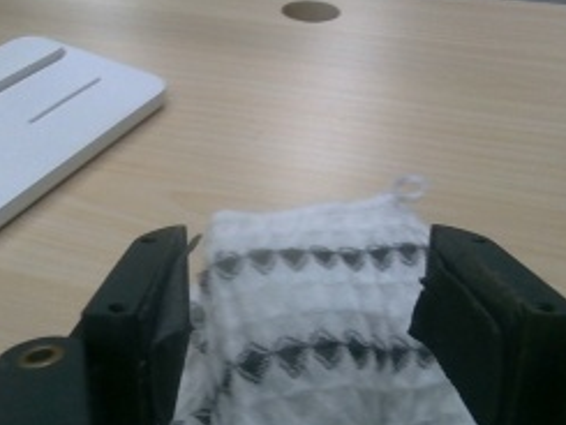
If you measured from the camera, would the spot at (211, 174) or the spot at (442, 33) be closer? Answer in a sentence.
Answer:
Between the spot at (211, 174) and the spot at (442, 33), the one more in the foreground is the spot at (211, 174).
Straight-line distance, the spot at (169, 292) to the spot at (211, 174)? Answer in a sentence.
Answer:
Measured in 3D, the distance from the spot at (169, 292) to the spot at (211, 174) is 183 mm.
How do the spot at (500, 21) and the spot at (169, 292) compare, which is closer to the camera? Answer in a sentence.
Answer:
Of the spot at (500, 21) and the spot at (169, 292), the camera is closer to the spot at (169, 292).
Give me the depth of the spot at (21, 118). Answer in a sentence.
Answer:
The distance from the camera to the spot at (21, 118) is 268 mm.
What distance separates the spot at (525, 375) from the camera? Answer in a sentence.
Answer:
The camera sees the spot at (525, 375) at a depth of 72 mm.
